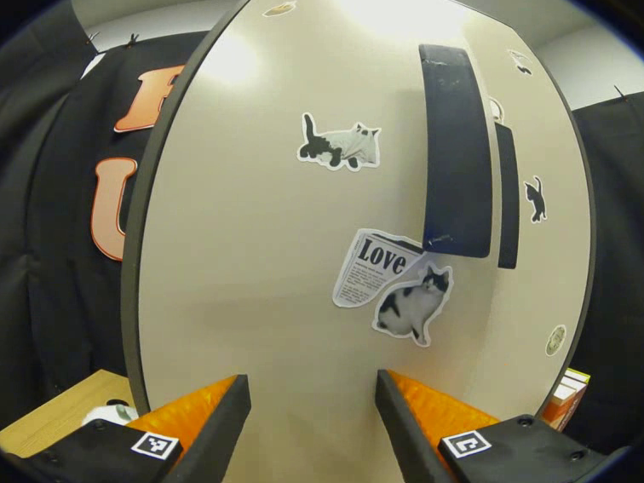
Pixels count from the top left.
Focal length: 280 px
Estimate how far from the lens the surface at (178, 291) is. A rough figure will do.
Answer:
0.15 m
The surface at (177, 388): more than 0.35 m from the lens or not? (Y/N)
Answer:
N
Is the surface at (127, 146) or the surface at (197, 313) the nearer one?
Answer:
The surface at (197, 313)
What is the Euclidean distance between the surface at (259, 376) and the surface at (402, 273)? A rough figure will do.
Answer:
0.11 m
So how far away from us is the surface at (259, 376) in this picture? A rough figure will do.
Answer:
0.15 m
please estimate depth for the surface at (218, 112)
A rough figure will do.
Answer:
0.16 m
Tell me the distance from the viewpoint to the surface at (402, 273). A rough figure will do.
Answer:
0.15 m
